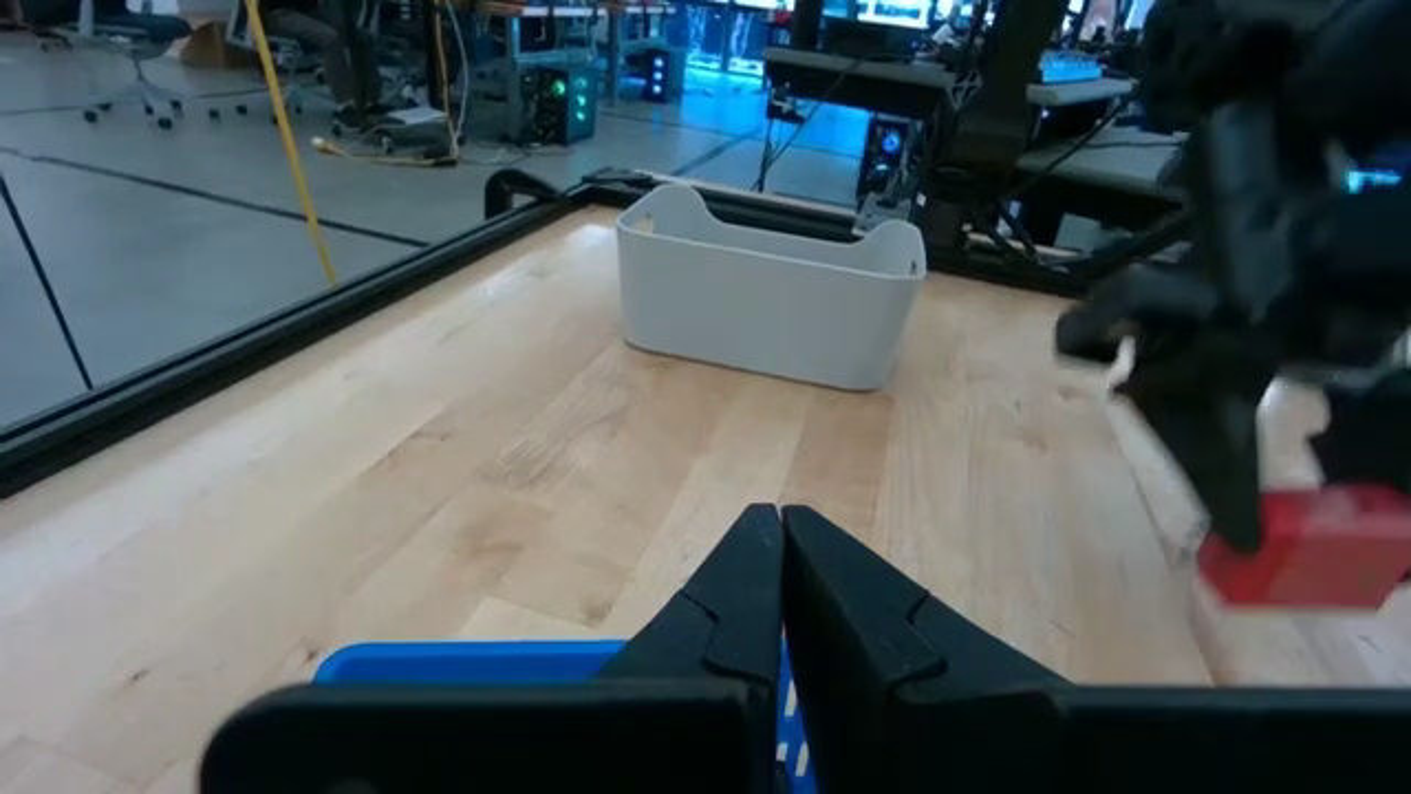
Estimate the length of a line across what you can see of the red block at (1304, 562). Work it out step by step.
Real size ≈ 4.3 cm
Edge pixels: (1304, 492), (1304, 605)
Apparent size = 605 - 492 = 113 px
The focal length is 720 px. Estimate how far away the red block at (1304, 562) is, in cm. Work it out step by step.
Distance from the camera = focal length * real size / apparent size = 720 * 4.3 / 113 = 27.4 cm
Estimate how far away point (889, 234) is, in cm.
52.2
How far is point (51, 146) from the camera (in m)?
3.482
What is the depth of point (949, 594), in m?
0.315
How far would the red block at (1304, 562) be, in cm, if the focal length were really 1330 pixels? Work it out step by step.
Distance from the camera = focal length * real size / apparent size = 1330 * 4.3 / 113 = 50.6 cm
